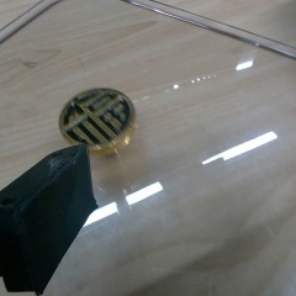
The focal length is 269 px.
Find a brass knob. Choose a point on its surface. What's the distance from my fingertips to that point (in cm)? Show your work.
Where the fingertips would meet: pixel (209, 166), depth ≈ 11.4 cm
Brass knob: pixel (99, 118), depth ≈ 11.6 cm
Forward = object depth − fingertip depth = 11.6 − 11.4 = 0.2 cm
Right of the fingertips ≈ -4.7 cm
Down from the fingertips ≈ -2.0 cm
Distance = √(forward² + right² + down²) = √(0.2² + (-4.7)² + (-2.0)²) = 5.1 cm
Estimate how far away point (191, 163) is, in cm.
14.3
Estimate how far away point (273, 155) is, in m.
0.15
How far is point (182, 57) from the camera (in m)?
0.18
